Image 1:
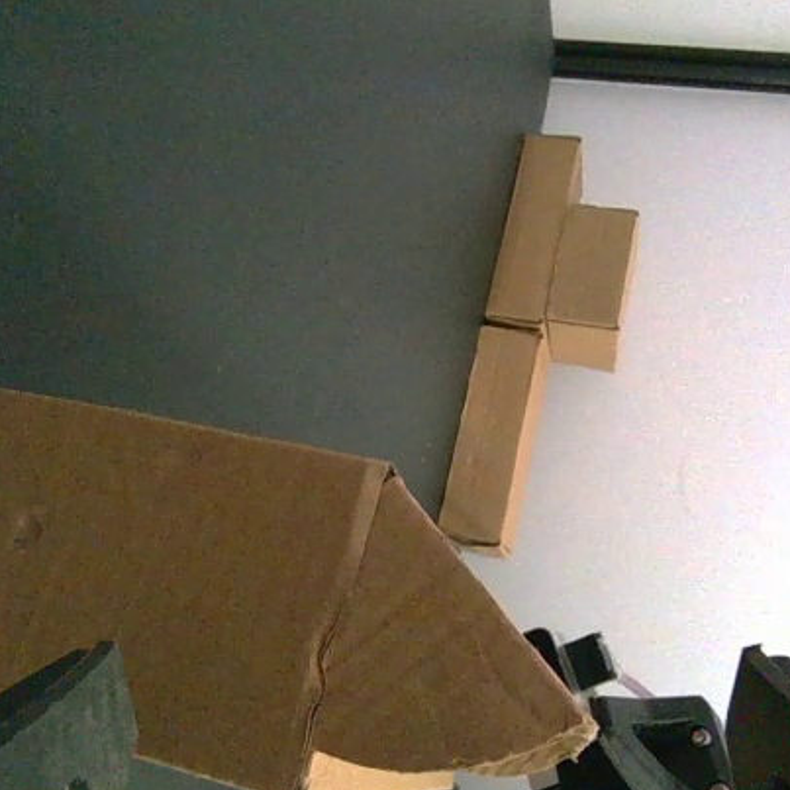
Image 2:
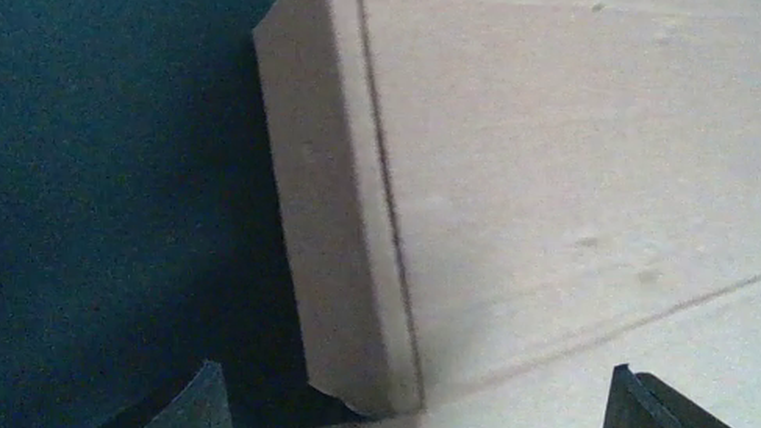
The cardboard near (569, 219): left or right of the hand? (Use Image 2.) Right
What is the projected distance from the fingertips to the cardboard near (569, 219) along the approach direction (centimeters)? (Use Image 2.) 4.8 cm
